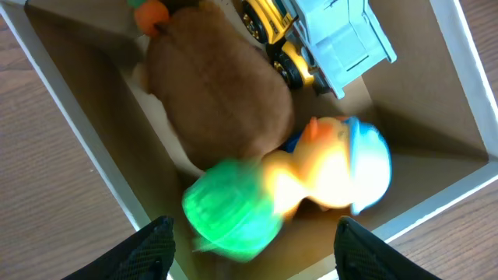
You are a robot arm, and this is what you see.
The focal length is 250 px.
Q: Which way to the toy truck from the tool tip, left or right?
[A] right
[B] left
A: [A]
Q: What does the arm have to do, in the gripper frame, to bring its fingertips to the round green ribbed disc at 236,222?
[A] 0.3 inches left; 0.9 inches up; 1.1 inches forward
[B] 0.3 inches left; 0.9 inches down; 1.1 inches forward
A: [B]
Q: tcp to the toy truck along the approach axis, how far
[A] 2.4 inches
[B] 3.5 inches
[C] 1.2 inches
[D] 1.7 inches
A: [B]
